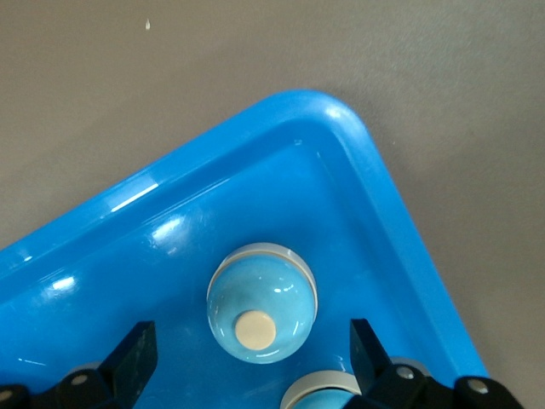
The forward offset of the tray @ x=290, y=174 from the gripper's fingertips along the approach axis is 3 cm.
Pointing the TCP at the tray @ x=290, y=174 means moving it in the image up.
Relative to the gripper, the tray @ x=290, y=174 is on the right.
